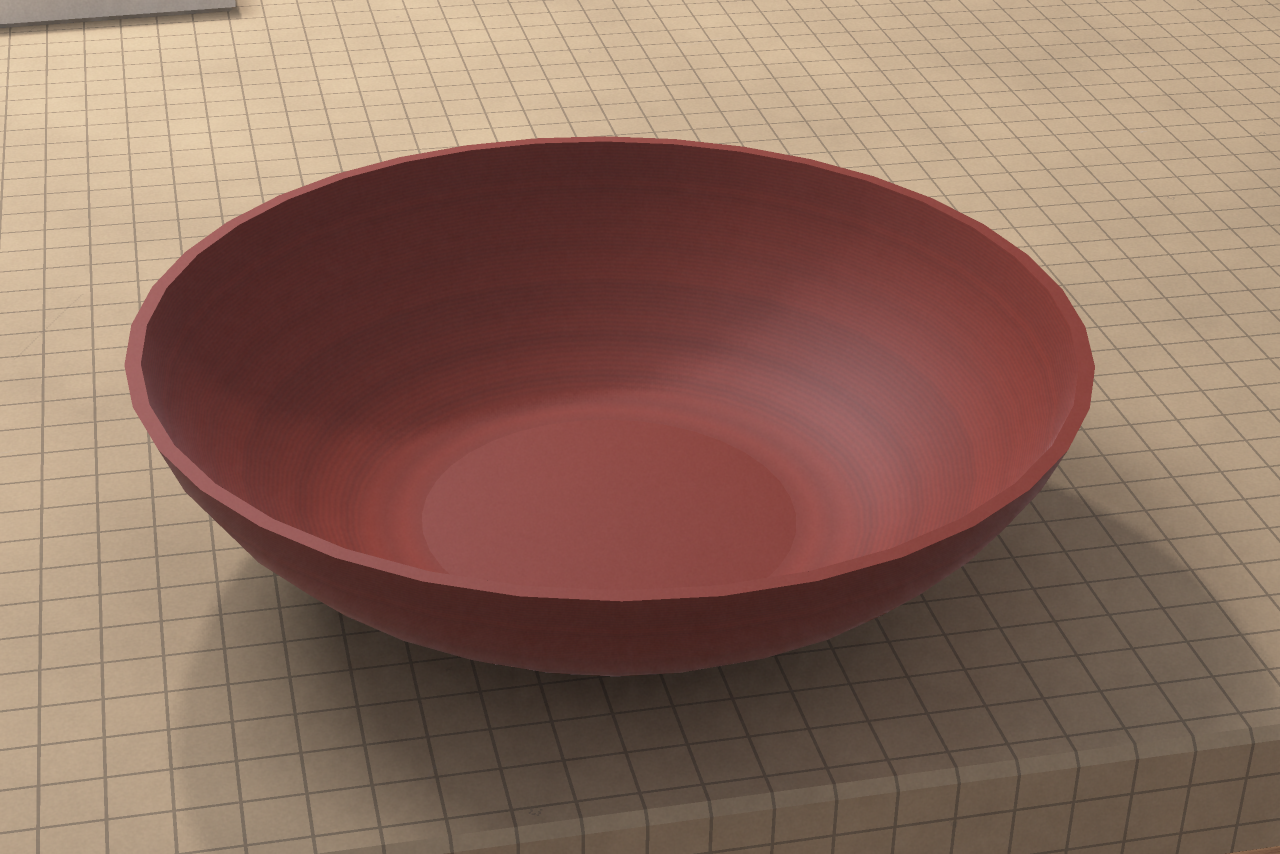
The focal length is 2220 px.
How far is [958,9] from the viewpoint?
2.378 feet

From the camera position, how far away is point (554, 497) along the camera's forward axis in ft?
1.503

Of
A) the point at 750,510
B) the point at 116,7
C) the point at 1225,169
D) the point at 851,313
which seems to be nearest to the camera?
the point at 750,510

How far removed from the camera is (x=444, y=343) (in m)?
0.493

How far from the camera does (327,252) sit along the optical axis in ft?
1.589

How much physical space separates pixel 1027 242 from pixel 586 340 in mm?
138

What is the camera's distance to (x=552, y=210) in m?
0.508

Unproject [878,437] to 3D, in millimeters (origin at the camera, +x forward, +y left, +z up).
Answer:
(468, -50, -2)

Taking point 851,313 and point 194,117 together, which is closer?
point 851,313

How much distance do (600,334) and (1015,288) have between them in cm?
9.7

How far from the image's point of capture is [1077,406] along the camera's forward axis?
407mm

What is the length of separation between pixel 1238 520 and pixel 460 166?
0.613 ft

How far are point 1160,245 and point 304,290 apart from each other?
0.229m

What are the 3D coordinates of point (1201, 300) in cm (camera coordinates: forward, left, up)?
(54.9, -13.9, 3.1)

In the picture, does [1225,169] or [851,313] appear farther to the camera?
[1225,169]

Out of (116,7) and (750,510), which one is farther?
(116,7)

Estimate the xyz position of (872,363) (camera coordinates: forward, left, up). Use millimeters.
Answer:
(481, -50, 14)

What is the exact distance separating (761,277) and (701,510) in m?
0.071

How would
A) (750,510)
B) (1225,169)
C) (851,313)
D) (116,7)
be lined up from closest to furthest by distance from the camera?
1. (750,510)
2. (851,313)
3. (1225,169)
4. (116,7)

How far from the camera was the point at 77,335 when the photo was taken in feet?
1.716

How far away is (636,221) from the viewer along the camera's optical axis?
50.9cm

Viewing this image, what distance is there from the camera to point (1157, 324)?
53.7 cm
